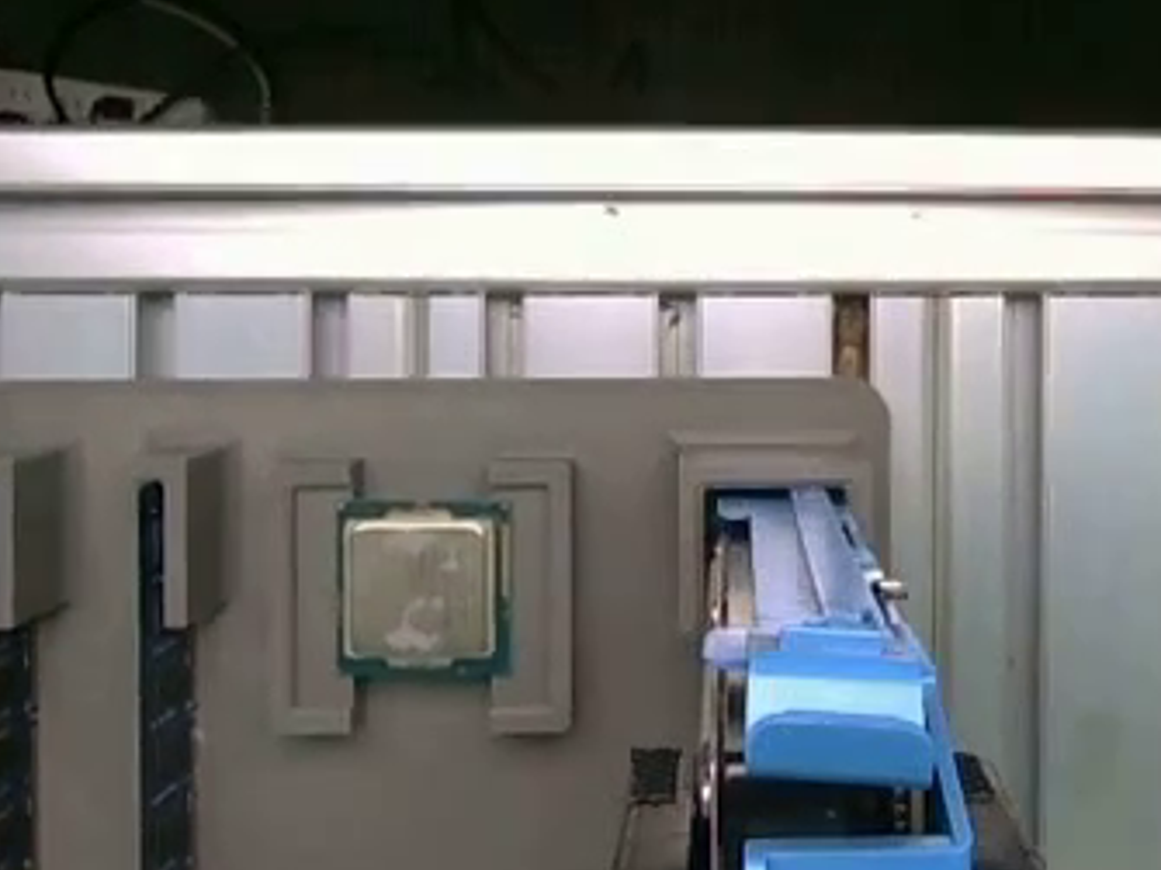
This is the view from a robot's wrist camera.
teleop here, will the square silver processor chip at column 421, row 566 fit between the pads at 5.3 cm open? yep
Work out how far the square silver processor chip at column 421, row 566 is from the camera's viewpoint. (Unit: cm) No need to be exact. about 29 cm
